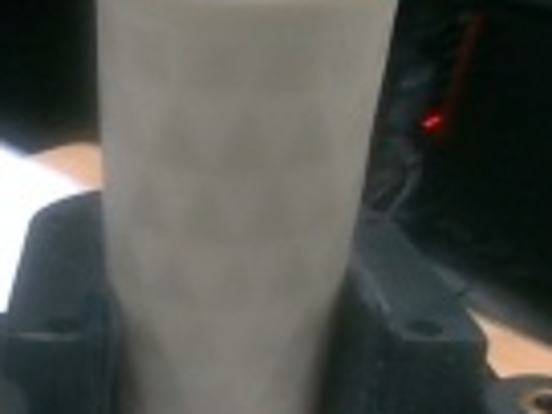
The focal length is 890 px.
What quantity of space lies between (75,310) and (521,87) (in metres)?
1.896

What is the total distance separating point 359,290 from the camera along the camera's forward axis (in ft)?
0.281

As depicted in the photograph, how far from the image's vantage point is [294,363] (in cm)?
8.7

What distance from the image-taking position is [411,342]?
7.7 cm

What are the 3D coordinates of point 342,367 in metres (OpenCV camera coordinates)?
(0.006, 0.016, 0.087)

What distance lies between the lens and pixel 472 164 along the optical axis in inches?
79.06

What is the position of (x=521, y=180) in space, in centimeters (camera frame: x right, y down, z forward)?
(49.2, -5.2, 191.6)

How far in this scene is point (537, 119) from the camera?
1.872m

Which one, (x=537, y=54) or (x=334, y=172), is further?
(x=537, y=54)

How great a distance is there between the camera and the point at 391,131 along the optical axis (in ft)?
6.432

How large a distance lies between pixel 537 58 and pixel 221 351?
73.65 inches

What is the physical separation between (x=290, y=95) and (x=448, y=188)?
6.665 feet

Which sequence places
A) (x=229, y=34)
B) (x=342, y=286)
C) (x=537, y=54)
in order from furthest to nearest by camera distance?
(x=537, y=54)
(x=342, y=286)
(x=229, y=34)

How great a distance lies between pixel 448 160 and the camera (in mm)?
2057

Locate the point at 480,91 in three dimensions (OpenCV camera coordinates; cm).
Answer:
(42.1, -24.2, 196.5)

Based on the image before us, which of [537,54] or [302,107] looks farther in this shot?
[537,54]

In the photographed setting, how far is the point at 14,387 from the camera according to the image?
0.230 feet

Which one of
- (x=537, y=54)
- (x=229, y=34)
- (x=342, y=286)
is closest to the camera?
(x=229, y=34)

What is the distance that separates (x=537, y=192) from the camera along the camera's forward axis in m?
1.892

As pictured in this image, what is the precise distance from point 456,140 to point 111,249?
199.2 centimetres

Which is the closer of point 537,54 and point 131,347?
point 131,347
